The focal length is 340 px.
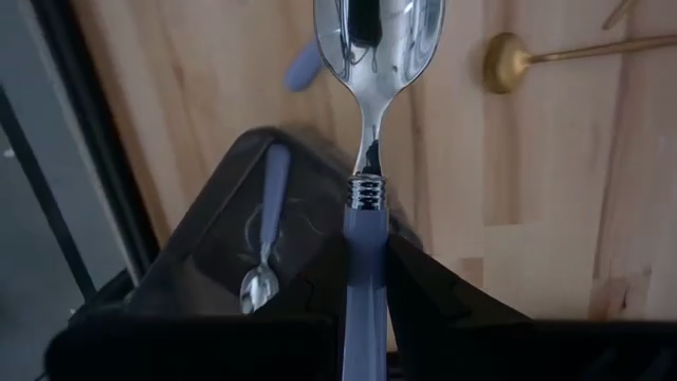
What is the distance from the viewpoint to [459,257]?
0.300m

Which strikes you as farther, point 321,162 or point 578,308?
point 578,308

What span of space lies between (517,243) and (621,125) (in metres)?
0.117

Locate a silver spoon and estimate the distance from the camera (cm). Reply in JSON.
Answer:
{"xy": [378, 38], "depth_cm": 9.0}

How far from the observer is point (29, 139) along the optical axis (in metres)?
1.161

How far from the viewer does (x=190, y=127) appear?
278mm

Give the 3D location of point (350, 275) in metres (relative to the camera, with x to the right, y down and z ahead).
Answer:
(0.003, 0.022, 0.093)

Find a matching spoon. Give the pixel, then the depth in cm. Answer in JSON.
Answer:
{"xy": [262, 238], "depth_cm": 29.8}

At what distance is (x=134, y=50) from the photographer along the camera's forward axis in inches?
10.28

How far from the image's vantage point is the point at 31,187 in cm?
122.4

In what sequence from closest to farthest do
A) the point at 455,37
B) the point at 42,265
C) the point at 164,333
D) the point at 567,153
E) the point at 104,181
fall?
the point at 164,333, the point at 455,37, the point at 567,153, the point at 104,181, the point at 42,265

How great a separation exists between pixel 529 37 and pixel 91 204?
1.442 m

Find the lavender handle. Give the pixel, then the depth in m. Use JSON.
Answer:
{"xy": [364, 238], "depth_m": 0.095}

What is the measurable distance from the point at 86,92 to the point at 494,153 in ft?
1.048

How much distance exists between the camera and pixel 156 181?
0.297 meters

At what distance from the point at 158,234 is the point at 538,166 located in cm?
33.3

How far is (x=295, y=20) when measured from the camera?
0.245m

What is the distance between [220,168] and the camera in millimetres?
276

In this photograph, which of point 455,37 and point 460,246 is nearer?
point 455,37

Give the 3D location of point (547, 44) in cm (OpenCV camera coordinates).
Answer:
(14.5, -10.4, 23.8)
